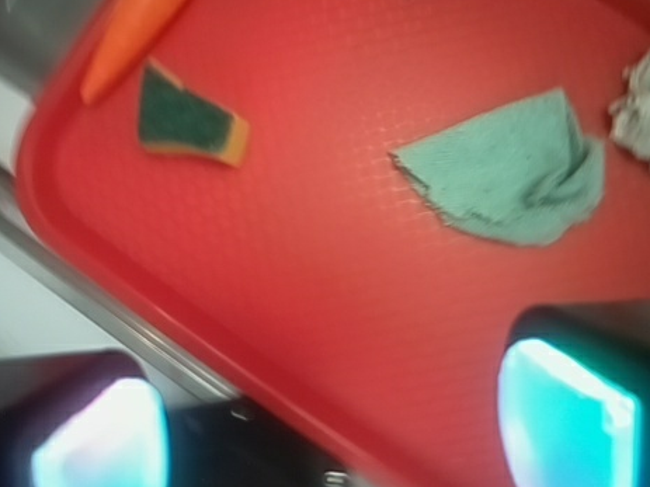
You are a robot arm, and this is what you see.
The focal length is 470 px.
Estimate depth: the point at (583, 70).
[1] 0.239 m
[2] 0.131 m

[1] 0.239 m

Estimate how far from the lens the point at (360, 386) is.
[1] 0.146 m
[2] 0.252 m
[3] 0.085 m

[2] 0.252 m

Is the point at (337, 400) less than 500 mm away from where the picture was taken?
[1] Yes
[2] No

[1] Yes

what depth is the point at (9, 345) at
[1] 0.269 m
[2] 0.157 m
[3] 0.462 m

[1] 0.269 m

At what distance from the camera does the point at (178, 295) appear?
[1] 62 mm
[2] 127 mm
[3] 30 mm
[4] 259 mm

[4] 259 mm

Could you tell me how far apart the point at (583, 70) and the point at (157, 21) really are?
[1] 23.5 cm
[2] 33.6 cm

[1] 23.5 cm

